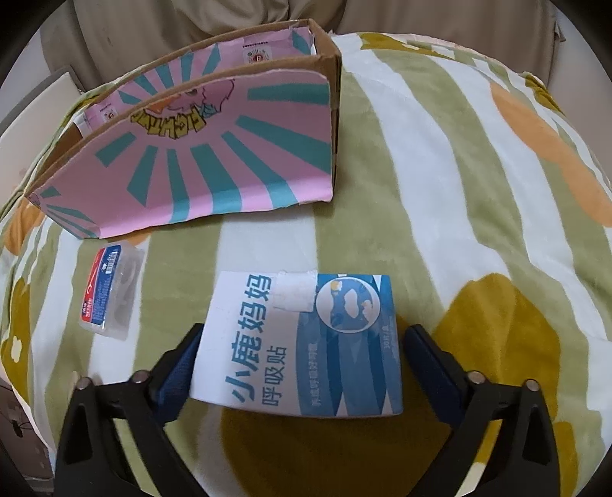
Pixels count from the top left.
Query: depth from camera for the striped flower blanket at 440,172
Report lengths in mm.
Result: 174 mm, roughly.
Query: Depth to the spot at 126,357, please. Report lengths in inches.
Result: It's roughly 5.0 in from the lens.
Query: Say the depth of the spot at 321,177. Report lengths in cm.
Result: The camera is 14.3 cm from the spot at 321,177.
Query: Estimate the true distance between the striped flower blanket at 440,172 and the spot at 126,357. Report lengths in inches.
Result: approx 11.8 in
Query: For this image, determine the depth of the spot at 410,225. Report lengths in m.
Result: About 0.160 m from the camera.
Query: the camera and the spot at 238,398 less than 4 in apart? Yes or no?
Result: yes
